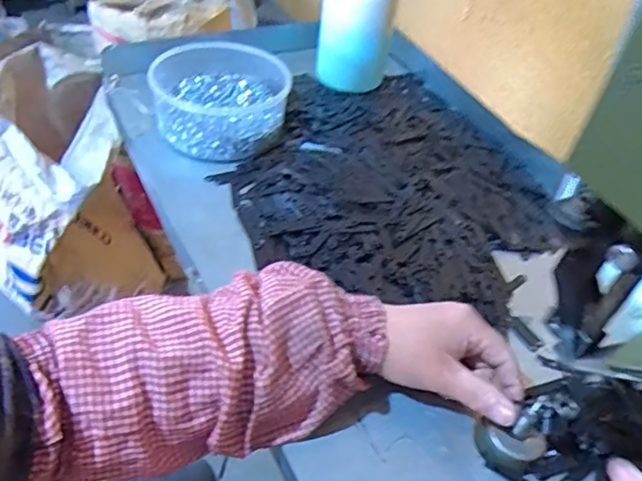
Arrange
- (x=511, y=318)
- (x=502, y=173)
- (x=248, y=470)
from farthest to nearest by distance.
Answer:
(x=248, y=470)
(x=502, y=173)
(x=511, y=318)

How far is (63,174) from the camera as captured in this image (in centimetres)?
106.4

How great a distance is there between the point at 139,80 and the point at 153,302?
1.398 ft

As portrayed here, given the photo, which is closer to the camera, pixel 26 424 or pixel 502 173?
pixel 26 424

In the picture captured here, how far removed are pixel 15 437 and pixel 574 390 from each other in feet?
1.316

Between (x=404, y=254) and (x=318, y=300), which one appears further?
(x=404, y=254)

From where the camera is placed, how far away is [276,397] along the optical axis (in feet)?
1.227

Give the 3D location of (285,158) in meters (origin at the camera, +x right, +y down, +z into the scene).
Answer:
(-0.039, -0.089, 0.632)

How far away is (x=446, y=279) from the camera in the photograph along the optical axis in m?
0.517

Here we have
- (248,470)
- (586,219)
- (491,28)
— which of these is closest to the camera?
(586,219)

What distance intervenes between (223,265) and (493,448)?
26.3cm

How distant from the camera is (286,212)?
57.1 centimetres

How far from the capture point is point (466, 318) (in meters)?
0.415

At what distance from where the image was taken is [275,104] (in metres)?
0.637

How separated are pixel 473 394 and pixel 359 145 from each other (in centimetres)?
34.7

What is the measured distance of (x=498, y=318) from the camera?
506mm

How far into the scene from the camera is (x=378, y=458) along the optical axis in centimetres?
40.2

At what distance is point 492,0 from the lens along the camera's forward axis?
1.667 meters

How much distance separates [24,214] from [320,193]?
0.756 meters

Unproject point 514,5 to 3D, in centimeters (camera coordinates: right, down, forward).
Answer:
(54.6, -66.4, 164.0)

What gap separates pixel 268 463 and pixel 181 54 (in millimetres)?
869

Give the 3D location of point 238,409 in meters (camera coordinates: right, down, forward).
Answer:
(-0.054, 0.111, 0.379)

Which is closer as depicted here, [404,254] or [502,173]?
[404,254]
